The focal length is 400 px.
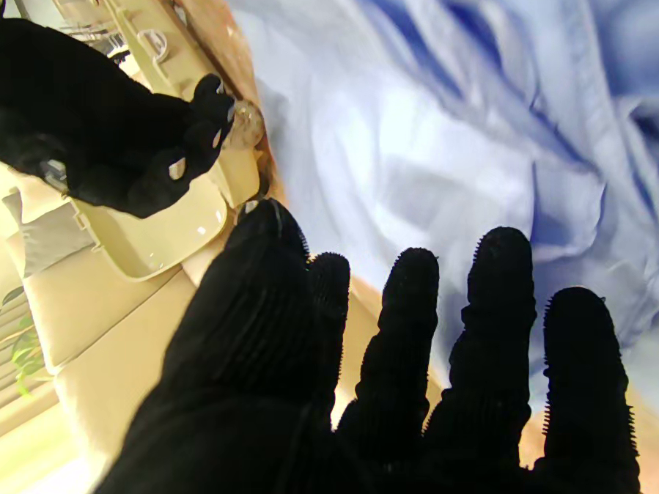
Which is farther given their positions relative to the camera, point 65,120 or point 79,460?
point 79,460

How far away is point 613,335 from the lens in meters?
0.11

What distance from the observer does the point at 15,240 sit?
0.70 metres

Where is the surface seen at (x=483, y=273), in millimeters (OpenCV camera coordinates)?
(45, 8, 114)

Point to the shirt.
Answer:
[525, 136]

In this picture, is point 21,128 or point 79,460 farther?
point 79,460

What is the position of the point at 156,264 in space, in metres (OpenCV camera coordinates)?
(-0.259, 0.027, 0.607)

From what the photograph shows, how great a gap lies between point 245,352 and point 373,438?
6.1 centimetres

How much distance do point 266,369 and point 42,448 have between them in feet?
1.80

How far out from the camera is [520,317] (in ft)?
0.36

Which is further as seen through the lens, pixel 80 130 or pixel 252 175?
pixel 252 175

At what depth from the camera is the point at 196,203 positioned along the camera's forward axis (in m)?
0.62

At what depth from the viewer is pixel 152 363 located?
51.3cm

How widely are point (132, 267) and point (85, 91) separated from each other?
0.41 meters

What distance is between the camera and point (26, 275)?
0.64 meters

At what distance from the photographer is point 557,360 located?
10.7 cm

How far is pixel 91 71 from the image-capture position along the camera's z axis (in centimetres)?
24.1

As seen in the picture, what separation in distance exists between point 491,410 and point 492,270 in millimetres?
38
